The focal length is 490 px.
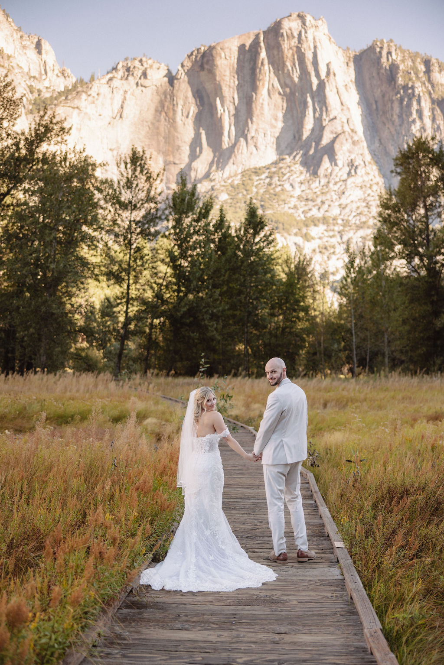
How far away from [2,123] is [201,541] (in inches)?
967

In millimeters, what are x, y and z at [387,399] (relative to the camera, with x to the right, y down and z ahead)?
(5909, 2385, 17547)

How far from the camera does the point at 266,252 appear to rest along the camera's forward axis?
35.9 m

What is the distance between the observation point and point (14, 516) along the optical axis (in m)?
4.67

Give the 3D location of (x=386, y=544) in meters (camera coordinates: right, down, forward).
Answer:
(1.73, 2.23, 5.16)

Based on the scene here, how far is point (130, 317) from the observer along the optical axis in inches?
1142

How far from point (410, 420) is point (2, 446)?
10.4m

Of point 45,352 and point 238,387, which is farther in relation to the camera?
point 45,352

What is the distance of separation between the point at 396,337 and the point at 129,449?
3396cm

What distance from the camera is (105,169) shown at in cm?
2927

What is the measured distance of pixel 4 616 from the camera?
107 inches

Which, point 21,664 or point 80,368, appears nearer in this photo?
point 21,664

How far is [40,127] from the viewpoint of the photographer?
25562 mm

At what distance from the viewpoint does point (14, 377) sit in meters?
18.0

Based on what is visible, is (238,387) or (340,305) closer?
(238,387)

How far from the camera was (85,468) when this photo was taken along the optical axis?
21.5ft

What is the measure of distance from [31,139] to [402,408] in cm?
2225

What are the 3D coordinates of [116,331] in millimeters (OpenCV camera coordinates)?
(-6174, -76, 28844)

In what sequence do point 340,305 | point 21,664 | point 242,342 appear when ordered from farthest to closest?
point 340,305
point 242,342
point 21,664

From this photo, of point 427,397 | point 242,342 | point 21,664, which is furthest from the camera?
point 242,342

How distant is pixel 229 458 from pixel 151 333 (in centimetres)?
2209

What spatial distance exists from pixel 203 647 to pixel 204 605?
29.4 inches

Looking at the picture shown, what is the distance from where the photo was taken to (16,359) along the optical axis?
98.4ft
